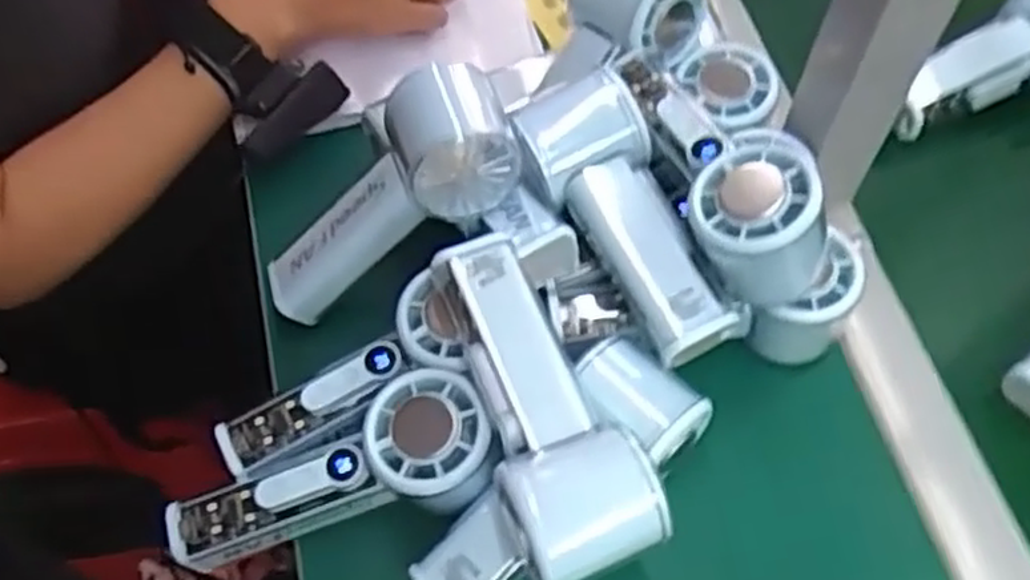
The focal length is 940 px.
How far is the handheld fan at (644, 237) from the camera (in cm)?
46.0
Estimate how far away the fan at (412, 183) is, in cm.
47.2
